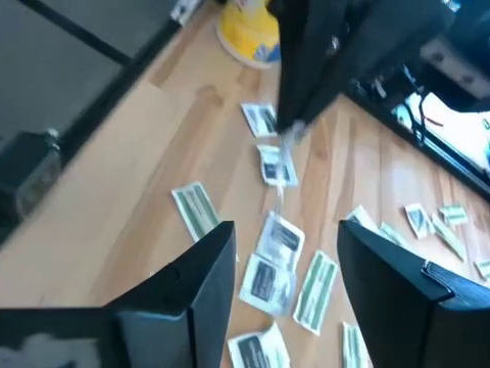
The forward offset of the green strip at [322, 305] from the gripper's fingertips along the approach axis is 191 millimeters.
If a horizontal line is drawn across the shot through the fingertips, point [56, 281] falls below it.
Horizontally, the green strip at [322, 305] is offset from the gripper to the right.
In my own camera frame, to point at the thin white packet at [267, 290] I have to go down.
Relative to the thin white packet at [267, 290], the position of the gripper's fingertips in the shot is higher.
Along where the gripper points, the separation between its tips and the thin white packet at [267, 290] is 174 millimeters.
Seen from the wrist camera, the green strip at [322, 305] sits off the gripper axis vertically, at 194 millimeters down.
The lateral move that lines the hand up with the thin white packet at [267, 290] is 6 millimeters to the left.
